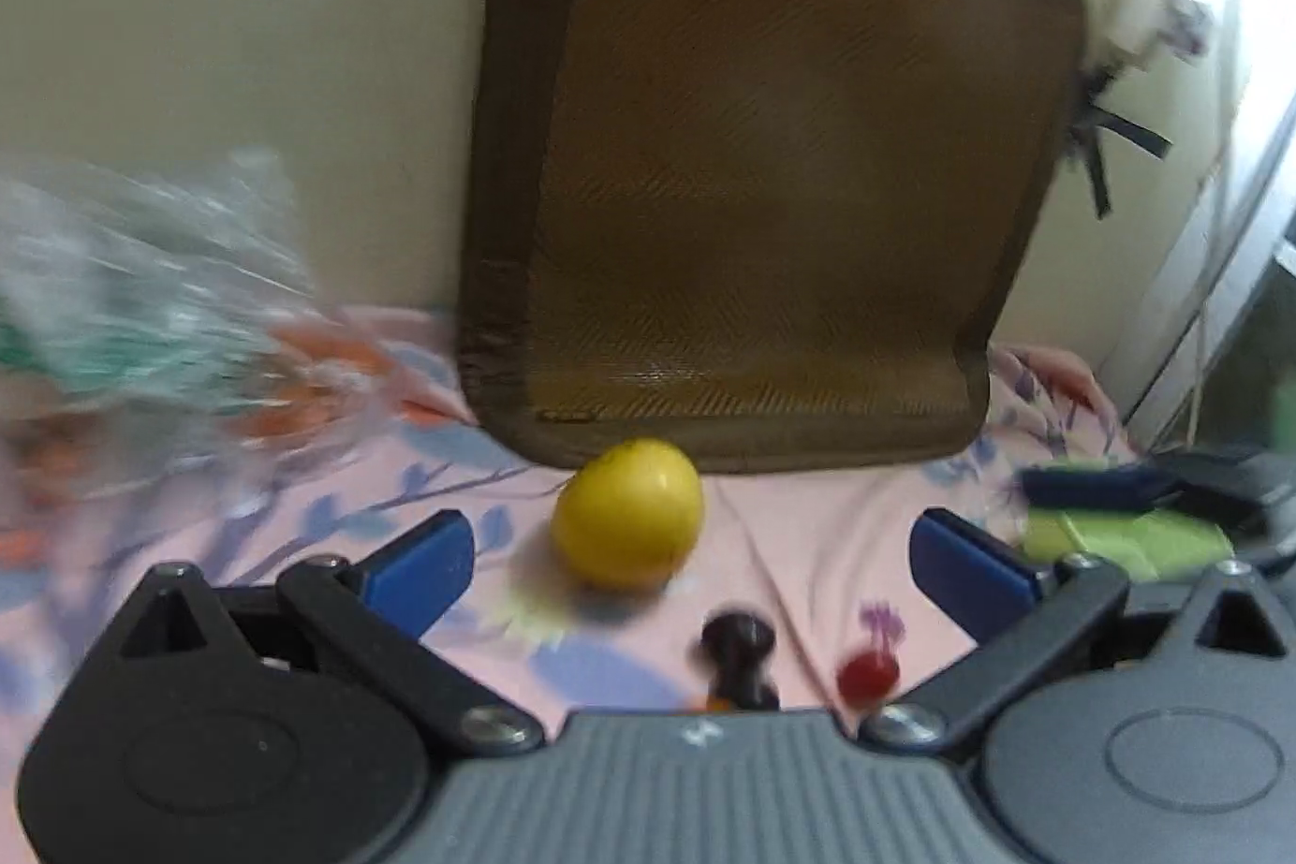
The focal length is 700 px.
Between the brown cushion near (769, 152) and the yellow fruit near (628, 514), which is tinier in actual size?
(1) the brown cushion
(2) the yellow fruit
2
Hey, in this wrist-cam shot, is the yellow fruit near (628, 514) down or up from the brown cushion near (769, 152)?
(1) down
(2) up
1
